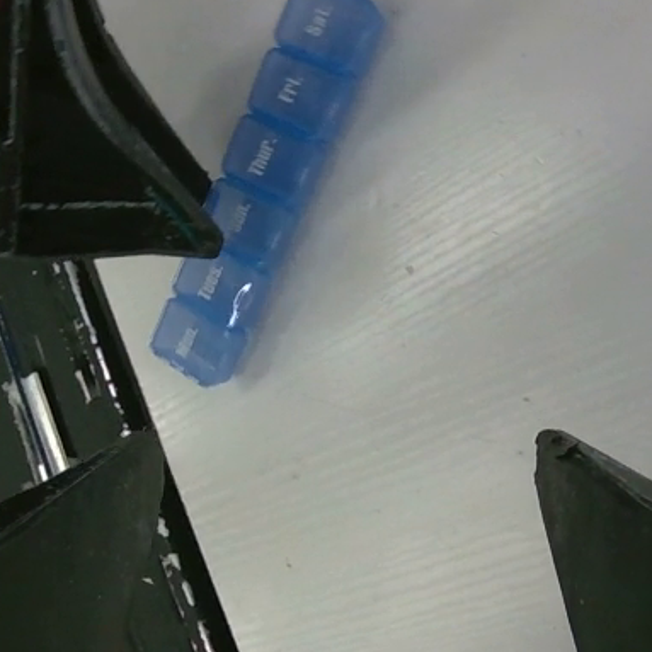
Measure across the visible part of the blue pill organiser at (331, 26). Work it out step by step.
True size ≈ 4.0 cm
Opposite edges: (223, 165), (308, 200)
Size in pixels = √((308 - 223)² + (200 - 165)²) = 92 px
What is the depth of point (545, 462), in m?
0.143
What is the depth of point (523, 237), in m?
0.252
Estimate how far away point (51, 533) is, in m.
0.095
